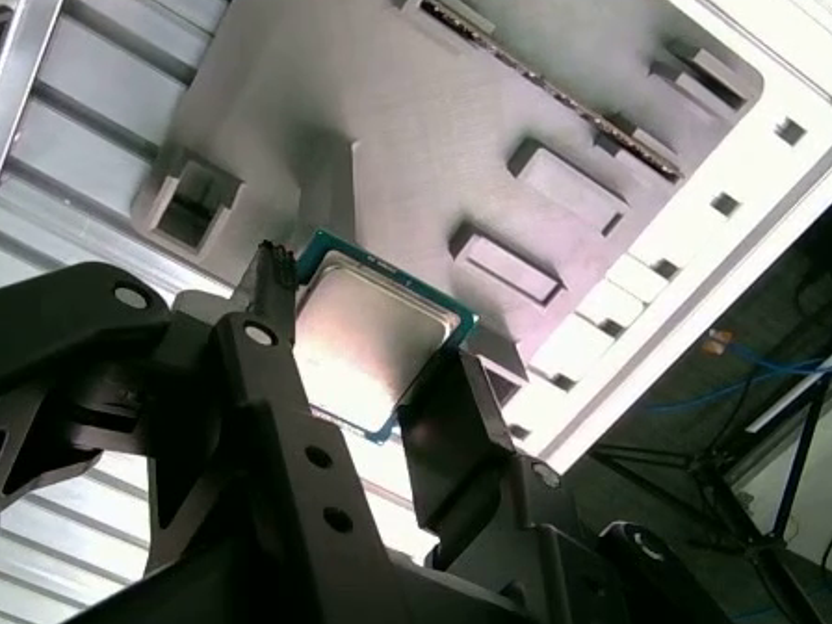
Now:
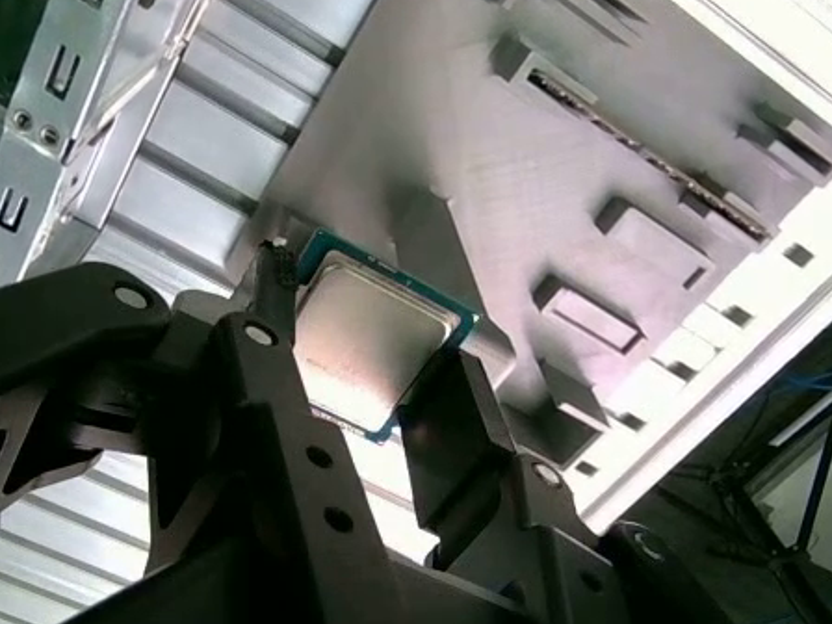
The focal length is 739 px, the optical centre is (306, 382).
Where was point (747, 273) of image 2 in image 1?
[670, 222]
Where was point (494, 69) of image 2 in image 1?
[392, 1]
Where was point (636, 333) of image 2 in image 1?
[556, 284]
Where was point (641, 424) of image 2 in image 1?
[571, 384]
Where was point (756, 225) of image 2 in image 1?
[669, 165]
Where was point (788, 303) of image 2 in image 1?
[715, 255]
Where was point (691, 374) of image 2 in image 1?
[620, 330]
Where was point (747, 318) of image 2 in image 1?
[674, 271]
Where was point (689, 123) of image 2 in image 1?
[599, 58]
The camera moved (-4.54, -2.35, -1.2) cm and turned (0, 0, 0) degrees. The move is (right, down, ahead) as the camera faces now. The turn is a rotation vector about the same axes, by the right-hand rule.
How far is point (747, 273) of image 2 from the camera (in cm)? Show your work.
In image 1: (670, 222)
Lens distortion: small
Corrected for the turn = (670, 222) rotated by (0, 0, 0) degrees = (670, 222)
Shift in x = 670 - 747 = -77 px
Pixels from centre = 670 - 306 = 364 px
Depth = (focal length · move right - pixels from centre · move ahead) / shift = (739 · (-4.54) - 364 · (-1.2)) / (-77) = (-3355.06 - (-436.8)) / (-77) = -2918.26 / (-77) = 37.9 cm
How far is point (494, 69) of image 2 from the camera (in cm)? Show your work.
In image 1: (392, 1)
Lens distortion: small
Corrected for the turn = (392, 1) rotated by (0, 0, 0) degrees = (392, 1)
Shift in x = 392 - 494 = -102 px
Pixels from centre = 392 - 306 = 86 px
Depth = (focal length · move right - pixels from centre · move ahead) / shift = (739 · (-4.54) - 86 · (-1.2)) / (-102) = (-3355.06 - (-103.2)) / (-102) = -3251.86 / (-102) = 31.9 cm
